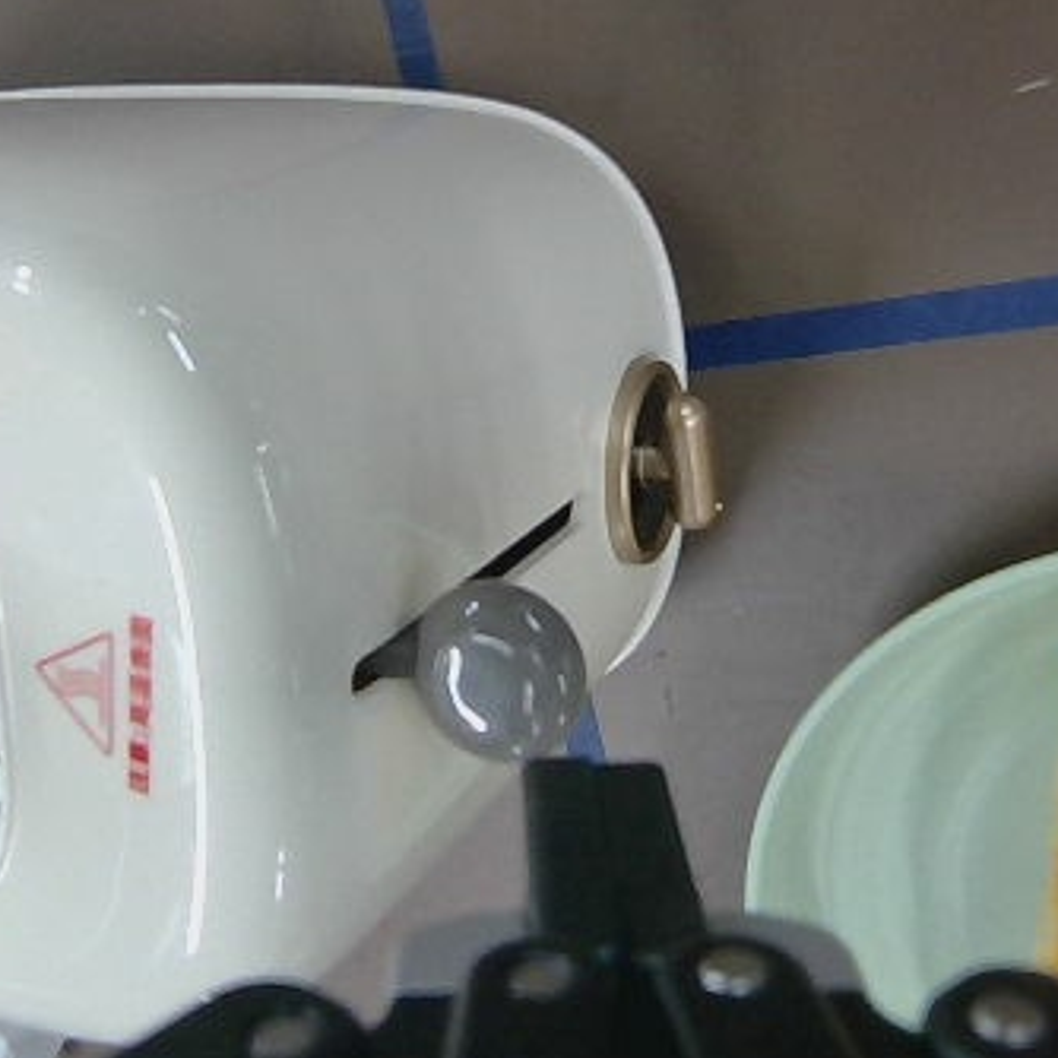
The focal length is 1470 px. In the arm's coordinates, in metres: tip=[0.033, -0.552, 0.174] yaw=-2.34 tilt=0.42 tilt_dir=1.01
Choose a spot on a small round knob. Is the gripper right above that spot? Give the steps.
Small round knob: at (502, 682)
Where the gripper would land: (860, 442)
Offset right in the image ~ -0.021 m
Offset up in the image ~ 0.006 m (as if seen from straight overhead; perspective puts the point's pixel below the landing spot)
Image right, in the arm's axes = (cos(yaw), sin(yaw)) = (cos(-2.34), sin(-2.34)) = (-0.696, -0.718)
Image up, in the arm's axes = (-sin(yaw), cos(yaw)) = (0.718, -0.696)
Move = offset right * image right + offset up * image up = -0.021 * (-0.696, -0.718) + 0.006 * (0.718, -0.696) = (0.019, 0.011) m
Goal = tip + move = (0.033, -0.552) + (0.019, 0.011) = (0.052, -0.541) m
Distance to move = sqrt(0.019**2 + 0.011**2) = 0.022 m
Lined up (within 0.02 m)? 0.022 >= 0.02, so no
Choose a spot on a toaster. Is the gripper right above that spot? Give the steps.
Toaster: at (58, 739)
Where the gripper would land: (860, 442)
Offset right in the image ~ -0.077 m
Offset up in the image ~ -0.004 m
Image right, in the arm's axes = (cos(yaw), sin(yaw)) = (cos(-2.34), sin(-2.34)) = (-0.696, -0.718)
Image up, in the arm's axes = (-sin(yaw), cos(yaw)) = (0.718, -0.696)
Move = offset right * image right + offset up * image up = -0.077 * (-0.696, -0.718) + (-0.004) * (0.718, -0.696) = (0.051, 0.058) m
Goal = tip + move = (0.033, -0.552) + (0.051, 0.058) = (0.084, -0.494) m
Distance to move = sqrt(0.051**2 + 0.058**2) = 0.077 m
Lined up (within 0.02 m)? 0.077 >= 0.02, so no
